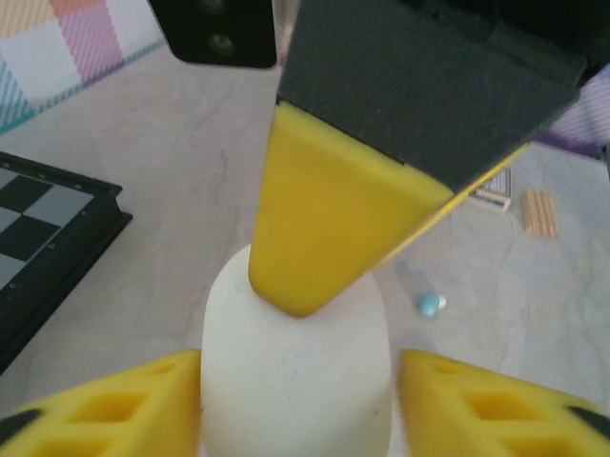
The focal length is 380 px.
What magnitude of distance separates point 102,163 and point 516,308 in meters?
0.461

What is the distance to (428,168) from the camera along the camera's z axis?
58 mm

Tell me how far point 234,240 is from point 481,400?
0.318m

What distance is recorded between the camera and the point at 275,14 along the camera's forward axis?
0.122 m

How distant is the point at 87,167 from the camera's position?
0.423 m

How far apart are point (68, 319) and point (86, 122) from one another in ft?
0.948

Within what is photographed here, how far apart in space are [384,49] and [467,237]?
38.0cm

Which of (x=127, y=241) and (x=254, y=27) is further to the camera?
(x=127, y=241)

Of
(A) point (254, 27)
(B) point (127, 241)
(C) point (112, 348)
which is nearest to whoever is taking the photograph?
(A) point (254, 27)

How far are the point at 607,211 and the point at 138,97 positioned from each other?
0.624 meters

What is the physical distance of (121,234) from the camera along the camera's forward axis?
36.3 cm

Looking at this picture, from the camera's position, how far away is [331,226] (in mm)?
66

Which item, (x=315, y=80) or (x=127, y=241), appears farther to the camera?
(x=127, y=241)

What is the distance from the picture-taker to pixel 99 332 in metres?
0.297

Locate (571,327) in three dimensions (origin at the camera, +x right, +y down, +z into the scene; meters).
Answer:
(0.246, 0.088, 0.335)

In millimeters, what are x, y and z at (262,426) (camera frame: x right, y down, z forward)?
(-7, 39, 74)

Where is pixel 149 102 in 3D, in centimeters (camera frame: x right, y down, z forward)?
(-21.0, -17.8, 51.9)

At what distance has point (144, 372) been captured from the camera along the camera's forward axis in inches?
2.98

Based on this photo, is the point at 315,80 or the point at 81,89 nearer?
the point at 315,80

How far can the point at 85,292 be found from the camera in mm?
319

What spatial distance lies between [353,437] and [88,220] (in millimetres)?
316

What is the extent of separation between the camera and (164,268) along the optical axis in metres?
0.342

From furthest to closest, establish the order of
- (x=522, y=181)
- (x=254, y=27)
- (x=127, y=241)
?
(x=522, y=181) > (x=127, y=241) > (x=254, y=27)
